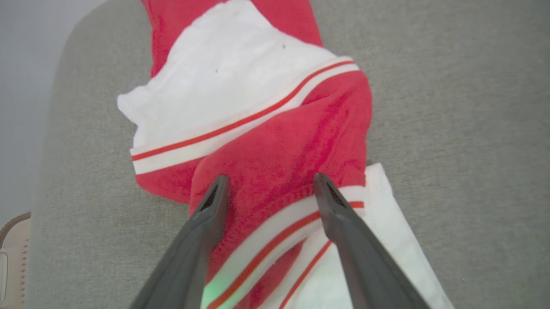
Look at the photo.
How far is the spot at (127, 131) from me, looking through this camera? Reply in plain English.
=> Its depth is about 7.3 in.
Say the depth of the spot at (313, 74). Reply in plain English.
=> Close to 5.5 in.
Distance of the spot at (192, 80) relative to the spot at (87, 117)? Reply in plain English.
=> I get 4.9 in.
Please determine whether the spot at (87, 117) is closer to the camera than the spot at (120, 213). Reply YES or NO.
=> NO.
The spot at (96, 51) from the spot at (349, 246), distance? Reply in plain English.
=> 12.0 in
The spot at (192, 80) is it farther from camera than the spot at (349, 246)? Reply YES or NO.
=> YES.
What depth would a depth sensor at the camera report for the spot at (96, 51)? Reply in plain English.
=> It's roughly 8.9 in from the lens.
